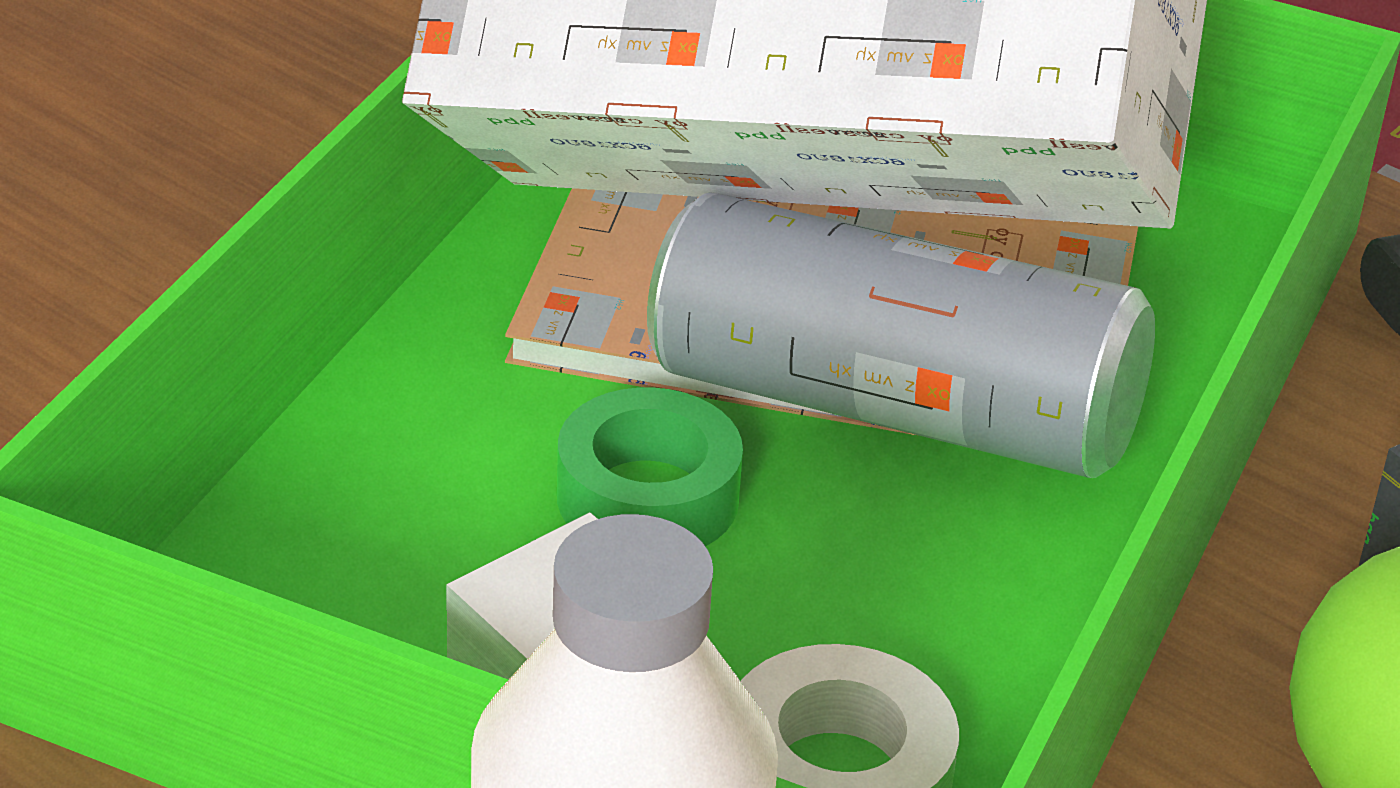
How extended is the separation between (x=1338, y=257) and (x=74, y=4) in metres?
0.440

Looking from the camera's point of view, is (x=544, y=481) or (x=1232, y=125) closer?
(x=544, y=481)

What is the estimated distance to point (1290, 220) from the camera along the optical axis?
919 mm

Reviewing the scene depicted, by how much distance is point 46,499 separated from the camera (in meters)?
0.707

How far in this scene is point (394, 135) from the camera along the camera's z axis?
83.2cm

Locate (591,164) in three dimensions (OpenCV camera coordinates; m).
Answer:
(-0.031, -0.065, 0.807)

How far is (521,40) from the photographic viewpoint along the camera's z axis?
769 mm

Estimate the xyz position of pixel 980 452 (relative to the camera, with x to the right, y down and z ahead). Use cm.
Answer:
(8.1, 1.7, 81.9)

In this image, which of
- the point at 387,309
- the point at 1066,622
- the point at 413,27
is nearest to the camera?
the point at 1066,622

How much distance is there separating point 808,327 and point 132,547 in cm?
20.3

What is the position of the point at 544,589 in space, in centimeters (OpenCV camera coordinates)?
(-3.8, 4.8, 69.9)

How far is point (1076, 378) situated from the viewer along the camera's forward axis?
748 mm

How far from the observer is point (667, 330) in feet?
2.599

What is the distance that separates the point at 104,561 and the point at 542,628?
0.345 ft

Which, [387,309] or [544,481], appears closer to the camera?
[544,481]

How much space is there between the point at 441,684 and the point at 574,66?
0.647ft

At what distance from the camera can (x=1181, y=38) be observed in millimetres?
756

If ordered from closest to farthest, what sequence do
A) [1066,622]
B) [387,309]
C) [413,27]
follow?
[1066,622] → [387,309] → [413,27]

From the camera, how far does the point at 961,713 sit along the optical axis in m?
0.736

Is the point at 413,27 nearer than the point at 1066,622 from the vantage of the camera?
No

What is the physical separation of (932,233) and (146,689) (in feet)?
1.019

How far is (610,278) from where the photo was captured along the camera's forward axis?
0.858m

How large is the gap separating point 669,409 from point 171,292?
14.4 cm
